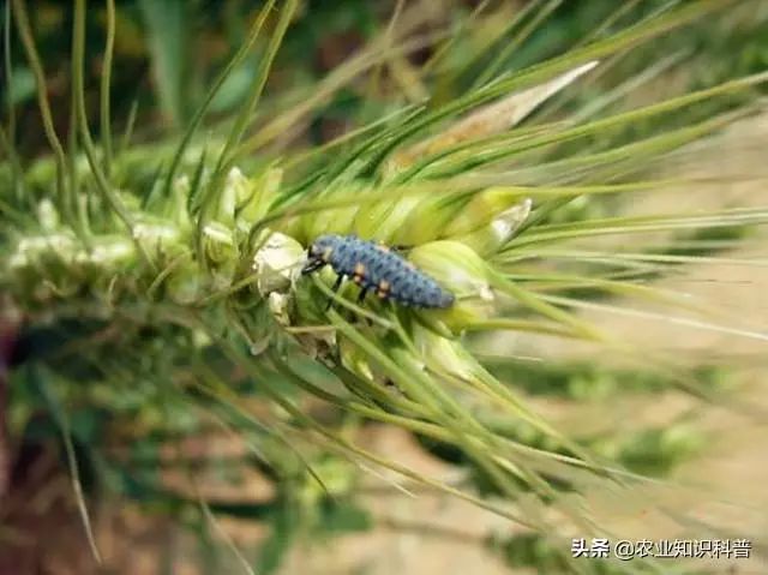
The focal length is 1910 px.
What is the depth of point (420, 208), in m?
0.139
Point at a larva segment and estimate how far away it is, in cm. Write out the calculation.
Position in the image: (377, 270)
Edges: (312, 244), (453, 303)
Span in pixels = sqrt((453 - 312)**2 + (303 - 244)**2) = 153 px
True span ~ 1.1 cm
Distance = focal length * true span / span in pixels = 1910 * 1.1 / 153 = 13.7 cm
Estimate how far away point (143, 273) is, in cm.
16.7
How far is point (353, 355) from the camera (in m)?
0.142
